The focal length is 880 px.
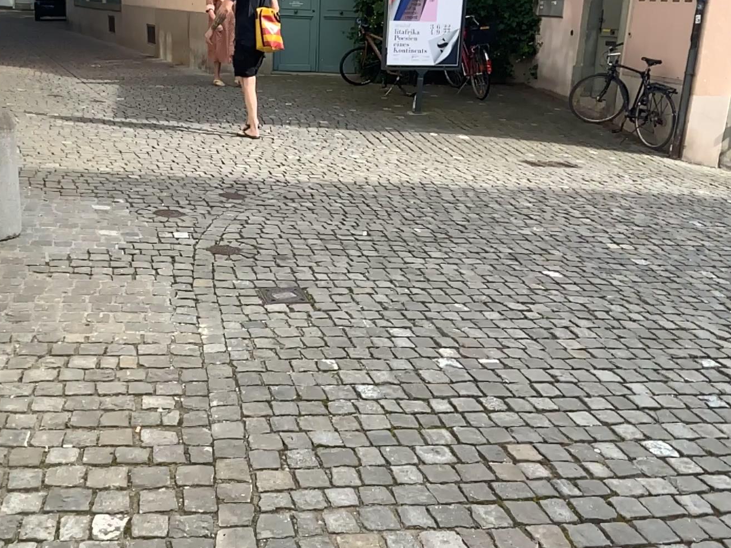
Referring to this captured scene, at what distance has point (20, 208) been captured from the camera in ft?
15.2

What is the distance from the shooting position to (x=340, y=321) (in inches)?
153

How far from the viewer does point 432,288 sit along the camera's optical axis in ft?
14.8

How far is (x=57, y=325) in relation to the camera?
3.49m

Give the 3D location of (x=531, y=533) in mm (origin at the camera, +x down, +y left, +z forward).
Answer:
(713, -455, 2464)

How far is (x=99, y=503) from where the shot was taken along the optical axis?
2.33 meters

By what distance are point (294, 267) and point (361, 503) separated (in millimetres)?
2269

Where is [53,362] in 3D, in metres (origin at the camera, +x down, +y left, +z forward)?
(0.32, 1.13, 3.14)

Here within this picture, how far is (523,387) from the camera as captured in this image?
11.1ft

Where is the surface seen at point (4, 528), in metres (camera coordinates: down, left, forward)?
(0.65, 0.91, 2.17)

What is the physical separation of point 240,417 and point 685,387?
1832 mm

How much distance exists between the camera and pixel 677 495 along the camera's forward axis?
2.76 m

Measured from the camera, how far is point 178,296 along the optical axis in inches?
157

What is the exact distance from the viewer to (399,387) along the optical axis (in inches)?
129

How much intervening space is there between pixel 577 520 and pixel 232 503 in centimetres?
98

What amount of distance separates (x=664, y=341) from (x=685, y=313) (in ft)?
1.86
